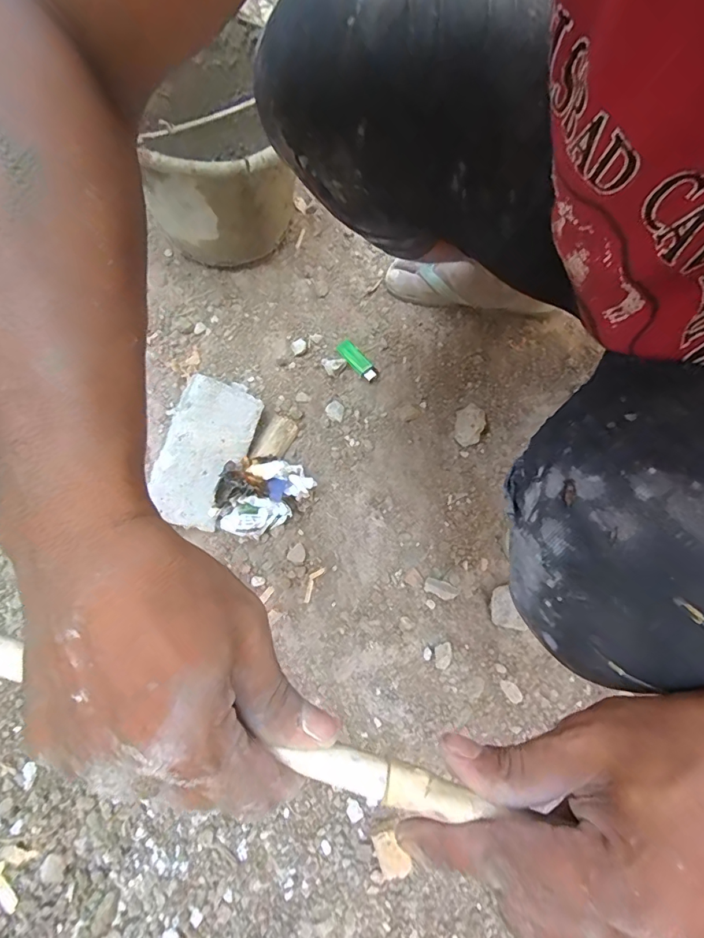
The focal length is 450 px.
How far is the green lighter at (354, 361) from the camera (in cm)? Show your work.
Opposite edges: (340, 343), (375, 379)
True span ≈ 7.5 cm
Span in pixels = √((375 - 340)² + (379 - 343)²) = 50 px
Distance from the camera = focal length · true span / span in pixels = 450 · 7.5 / 50 = 67.5 cm
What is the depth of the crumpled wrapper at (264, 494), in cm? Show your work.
Opposite edges: (215, 486), (316, 486)
True span ≈ 13.6 cm
Span in pixels = 316 - 215 = 101 px
Distance from the camera = focal length · true span / span in pixels = 450 · 13.6 / 101 = 60.6 cm
